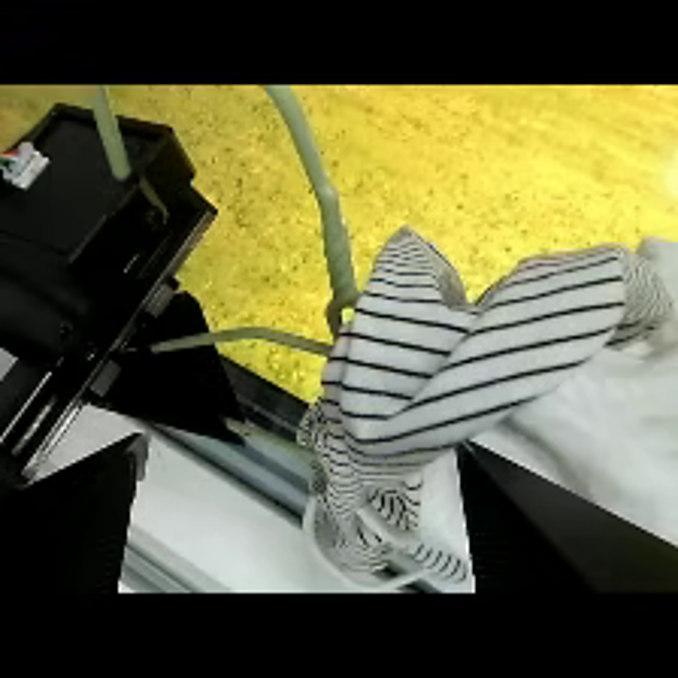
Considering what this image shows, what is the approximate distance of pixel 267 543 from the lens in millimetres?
463

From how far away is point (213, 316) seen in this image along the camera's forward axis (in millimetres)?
487

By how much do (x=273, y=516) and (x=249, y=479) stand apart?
3.0 centimetres

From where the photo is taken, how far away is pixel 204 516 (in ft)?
1.578

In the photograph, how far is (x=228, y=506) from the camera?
47.5 centimetres

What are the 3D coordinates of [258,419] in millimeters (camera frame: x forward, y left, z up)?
(467, 24, -31)

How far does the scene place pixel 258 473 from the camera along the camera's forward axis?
46.9 cm

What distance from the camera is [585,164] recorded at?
16.49 inches

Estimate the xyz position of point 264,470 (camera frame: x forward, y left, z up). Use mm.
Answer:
(468, 19, -66)

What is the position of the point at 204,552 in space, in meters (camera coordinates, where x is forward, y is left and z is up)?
(0.479, 0.062, -0.124)

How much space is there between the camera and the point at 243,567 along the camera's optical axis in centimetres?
46.7

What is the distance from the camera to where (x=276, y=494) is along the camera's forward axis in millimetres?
464

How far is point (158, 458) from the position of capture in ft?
1.632
